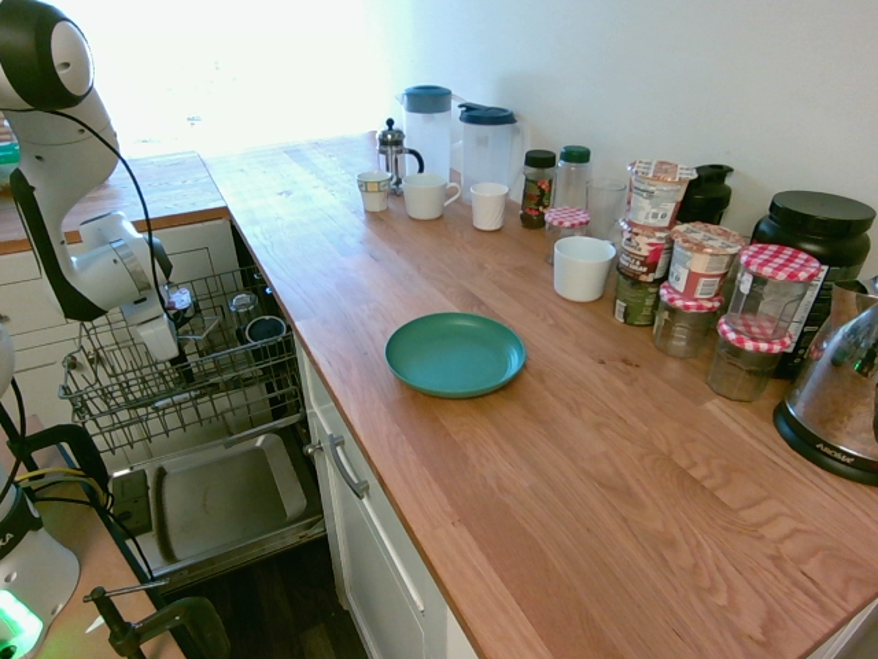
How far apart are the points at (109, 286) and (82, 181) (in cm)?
18.5
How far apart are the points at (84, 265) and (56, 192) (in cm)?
14.9
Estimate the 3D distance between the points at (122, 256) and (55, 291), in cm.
10.5
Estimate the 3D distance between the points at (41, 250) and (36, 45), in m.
0.34
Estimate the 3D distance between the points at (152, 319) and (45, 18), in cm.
52.6
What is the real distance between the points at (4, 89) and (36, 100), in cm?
2.5
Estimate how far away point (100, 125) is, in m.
0.68
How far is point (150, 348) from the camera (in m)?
0.93
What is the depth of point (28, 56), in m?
0.50
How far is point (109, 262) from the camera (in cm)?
82.6
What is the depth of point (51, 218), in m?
0.72
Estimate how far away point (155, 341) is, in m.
0.93
